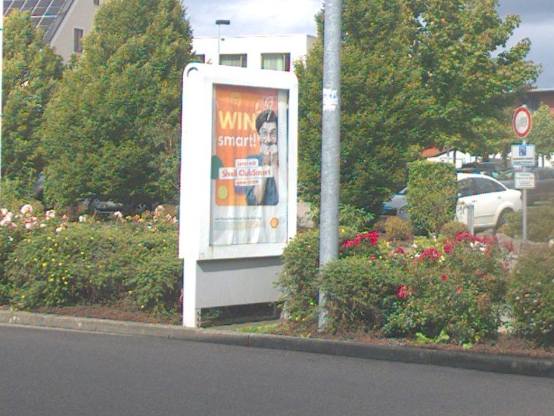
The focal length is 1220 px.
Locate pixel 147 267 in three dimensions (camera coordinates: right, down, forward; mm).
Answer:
(-1436, 634, 13949)

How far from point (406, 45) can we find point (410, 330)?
18853mm

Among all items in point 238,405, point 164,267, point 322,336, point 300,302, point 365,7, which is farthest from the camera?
point 365,7

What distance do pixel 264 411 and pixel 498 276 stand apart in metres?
3.06

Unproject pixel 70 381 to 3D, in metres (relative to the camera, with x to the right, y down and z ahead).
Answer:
(-1.58, 1.27, 9.73)

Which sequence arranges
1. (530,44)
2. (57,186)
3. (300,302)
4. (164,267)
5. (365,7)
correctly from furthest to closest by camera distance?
(57,186), (530,44), (365,7), (164,267), (300,302)

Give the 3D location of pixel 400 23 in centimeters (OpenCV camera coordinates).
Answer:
(279, -398, 2740)

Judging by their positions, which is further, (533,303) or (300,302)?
(300,302)

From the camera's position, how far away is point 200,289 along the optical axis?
13215 millimetres

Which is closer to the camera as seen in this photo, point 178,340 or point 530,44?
point 178,340

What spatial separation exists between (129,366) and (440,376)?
2.68 meters

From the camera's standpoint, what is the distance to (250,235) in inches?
535

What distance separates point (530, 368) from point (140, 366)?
10.7 ft

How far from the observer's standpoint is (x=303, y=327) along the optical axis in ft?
41.9

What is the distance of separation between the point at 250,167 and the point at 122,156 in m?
19.4

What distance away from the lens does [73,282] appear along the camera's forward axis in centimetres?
1374

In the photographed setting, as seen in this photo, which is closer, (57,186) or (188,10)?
(188,10)

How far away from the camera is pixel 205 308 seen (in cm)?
1390

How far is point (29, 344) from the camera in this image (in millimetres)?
11871

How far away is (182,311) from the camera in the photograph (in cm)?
1391

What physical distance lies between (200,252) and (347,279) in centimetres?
220

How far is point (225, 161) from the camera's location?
43.6 ft

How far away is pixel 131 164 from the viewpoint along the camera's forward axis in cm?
3240
